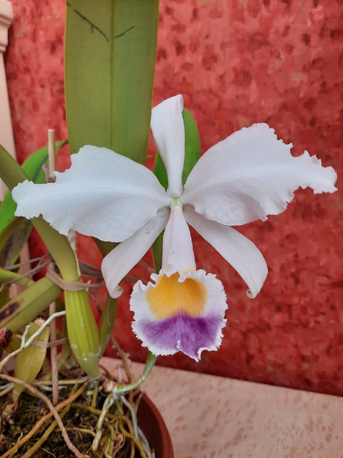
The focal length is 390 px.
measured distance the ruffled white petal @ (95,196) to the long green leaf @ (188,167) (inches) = 2.9
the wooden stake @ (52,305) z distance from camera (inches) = 9.9
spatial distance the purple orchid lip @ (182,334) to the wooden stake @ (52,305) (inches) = 4.0
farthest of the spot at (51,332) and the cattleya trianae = spot at (51,332)
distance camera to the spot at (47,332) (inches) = 9.7
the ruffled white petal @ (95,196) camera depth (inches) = 7.5
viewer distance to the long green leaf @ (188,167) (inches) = 9.4
